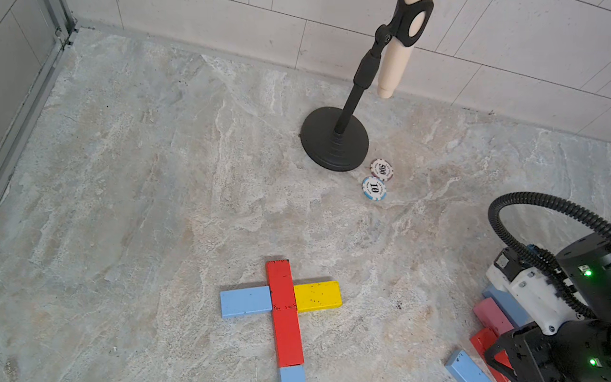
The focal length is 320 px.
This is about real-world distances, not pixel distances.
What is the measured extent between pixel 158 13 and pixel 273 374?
0.540 meters

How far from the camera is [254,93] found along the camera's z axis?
1.746ft

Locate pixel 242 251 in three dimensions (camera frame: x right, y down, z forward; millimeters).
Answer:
(-82, 74, 401)

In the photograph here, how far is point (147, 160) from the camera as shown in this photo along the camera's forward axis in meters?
0.431

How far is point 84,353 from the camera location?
30.7cm

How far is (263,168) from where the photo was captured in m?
0.468

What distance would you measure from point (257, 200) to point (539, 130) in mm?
585

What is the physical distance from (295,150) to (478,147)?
1.122ft

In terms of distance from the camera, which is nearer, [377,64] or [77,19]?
[377,64]

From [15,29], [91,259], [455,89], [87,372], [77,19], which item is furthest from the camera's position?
[455,89]

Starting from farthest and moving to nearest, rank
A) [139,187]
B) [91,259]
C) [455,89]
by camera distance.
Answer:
[455,89]
[139,187]
[91,259]

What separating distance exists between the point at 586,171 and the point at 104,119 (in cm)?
84.1

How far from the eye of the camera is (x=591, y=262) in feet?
0.917

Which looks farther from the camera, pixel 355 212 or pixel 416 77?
pixel 416 77

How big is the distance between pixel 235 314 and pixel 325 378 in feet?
0.412

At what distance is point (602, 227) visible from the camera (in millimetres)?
261

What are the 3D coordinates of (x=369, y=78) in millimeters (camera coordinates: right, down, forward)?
(82, -134, 436)

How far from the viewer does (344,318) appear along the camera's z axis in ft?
1.282

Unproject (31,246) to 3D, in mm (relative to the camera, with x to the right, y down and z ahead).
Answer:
(-313, 59, 345)

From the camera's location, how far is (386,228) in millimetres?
469

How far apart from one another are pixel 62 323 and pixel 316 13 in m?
0.525

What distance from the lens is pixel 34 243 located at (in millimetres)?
347

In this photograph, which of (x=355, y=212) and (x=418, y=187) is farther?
(x=418, y=187)
